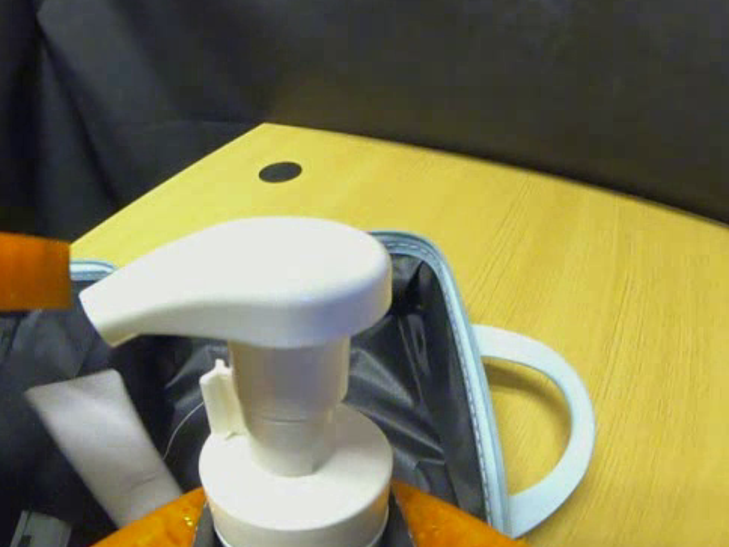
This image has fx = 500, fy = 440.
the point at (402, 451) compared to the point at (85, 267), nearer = The point at (402, 451)
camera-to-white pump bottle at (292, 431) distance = 92 mm
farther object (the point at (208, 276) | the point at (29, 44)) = The point at (29, 44)
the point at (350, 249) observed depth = 81 mm
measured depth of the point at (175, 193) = 589 mm
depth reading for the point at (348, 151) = 637 mm
